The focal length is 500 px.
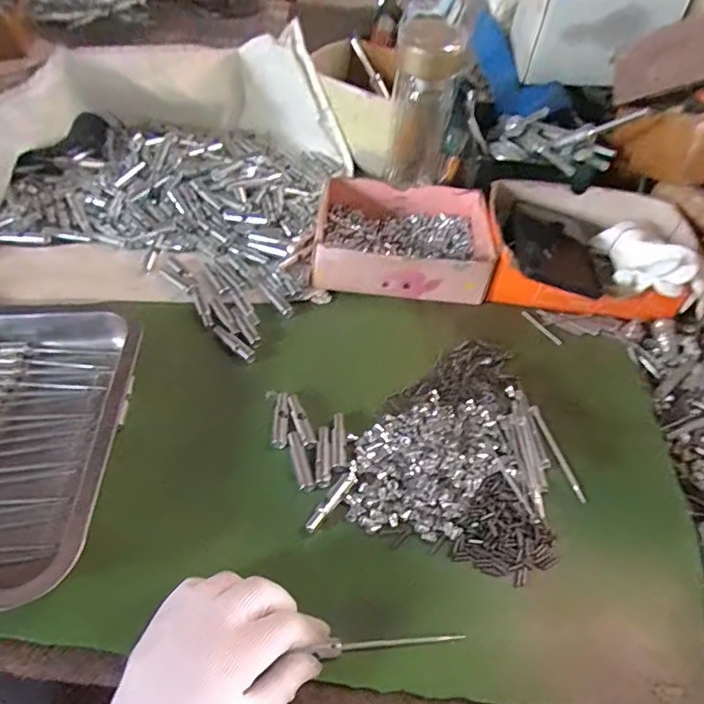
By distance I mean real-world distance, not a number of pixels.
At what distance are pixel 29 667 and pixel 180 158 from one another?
535 mm

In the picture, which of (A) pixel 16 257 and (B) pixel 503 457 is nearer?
(B) pixel 503 457

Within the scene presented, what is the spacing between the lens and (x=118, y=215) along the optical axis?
0.569 meters

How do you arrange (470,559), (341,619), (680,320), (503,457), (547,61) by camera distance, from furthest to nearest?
(547,61) > (680,320) > (503,457) > (470,559) > (341,619)

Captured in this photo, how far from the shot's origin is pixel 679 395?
18.44 inches

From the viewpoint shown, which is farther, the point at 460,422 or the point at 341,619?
the point at 460,422

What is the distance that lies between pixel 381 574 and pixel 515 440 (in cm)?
15.9

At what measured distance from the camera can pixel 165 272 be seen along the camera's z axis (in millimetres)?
520

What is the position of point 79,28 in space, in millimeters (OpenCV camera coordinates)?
(-485, -568, 933)

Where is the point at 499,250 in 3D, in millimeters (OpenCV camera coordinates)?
(140, -95, 496)

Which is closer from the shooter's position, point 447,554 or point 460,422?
point 447,554

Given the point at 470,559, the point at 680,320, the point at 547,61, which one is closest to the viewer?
the point at 470,559

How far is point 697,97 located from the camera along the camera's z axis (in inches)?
21.27

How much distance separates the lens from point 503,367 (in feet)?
1.530

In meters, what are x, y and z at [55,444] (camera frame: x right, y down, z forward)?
(-0.234, 0.073, 0.384)

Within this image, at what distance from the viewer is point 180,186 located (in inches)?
22.98

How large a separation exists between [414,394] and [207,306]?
8.56 inches

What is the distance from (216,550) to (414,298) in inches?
12.09

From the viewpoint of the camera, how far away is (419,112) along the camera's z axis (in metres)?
0.553

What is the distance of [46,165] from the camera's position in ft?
2.009

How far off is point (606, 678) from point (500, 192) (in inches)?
18.16

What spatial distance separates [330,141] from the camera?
669 millimetres
